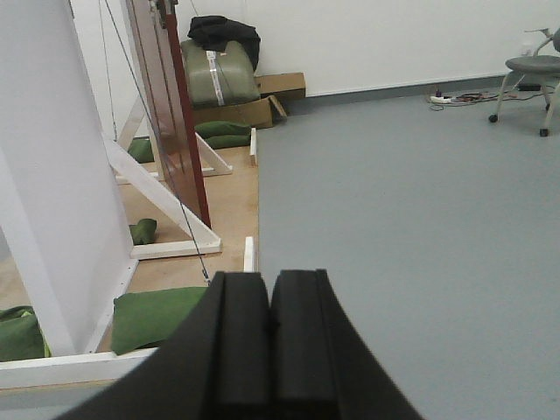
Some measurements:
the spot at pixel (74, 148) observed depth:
55.2 in
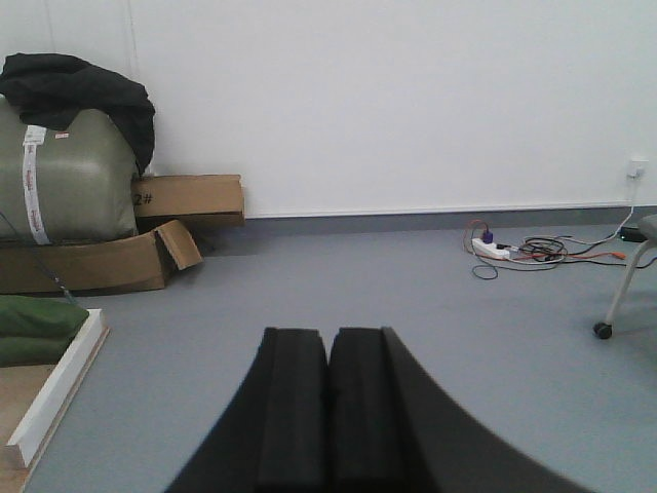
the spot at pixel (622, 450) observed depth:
50.3 in
